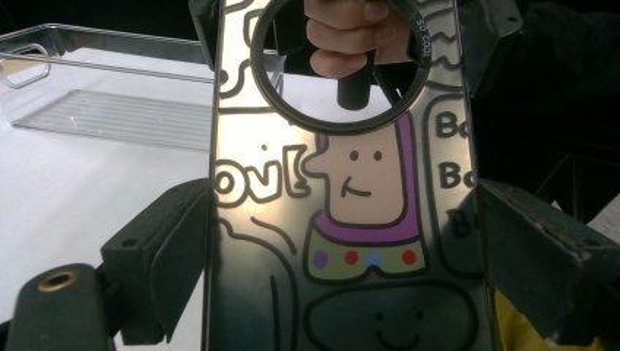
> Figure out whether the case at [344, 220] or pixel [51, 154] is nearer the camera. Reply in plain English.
I'd say the case at [344, 220].
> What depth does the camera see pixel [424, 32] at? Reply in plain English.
Depth: 92 millimetres.
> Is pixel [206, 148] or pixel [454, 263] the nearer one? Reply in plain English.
Pretty sure it's pixel [454, 263].
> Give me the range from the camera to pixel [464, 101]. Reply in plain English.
Close to 87 millimetres.
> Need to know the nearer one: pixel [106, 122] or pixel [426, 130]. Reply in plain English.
Pixel [426, 130] is closer.
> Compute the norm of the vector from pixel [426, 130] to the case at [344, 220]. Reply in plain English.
Roughly 33 millimetres in a straight line.
